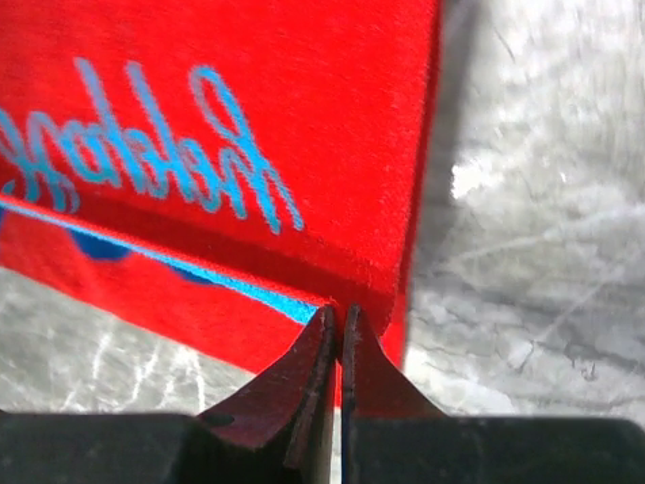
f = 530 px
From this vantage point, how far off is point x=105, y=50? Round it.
20 centimetres
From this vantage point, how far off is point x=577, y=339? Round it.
15 centimetres
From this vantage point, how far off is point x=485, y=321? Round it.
17 centimetres
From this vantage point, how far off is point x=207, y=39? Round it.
18 centimetres
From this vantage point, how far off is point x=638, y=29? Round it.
12 centimetres
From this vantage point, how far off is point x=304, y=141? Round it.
17 centimetres
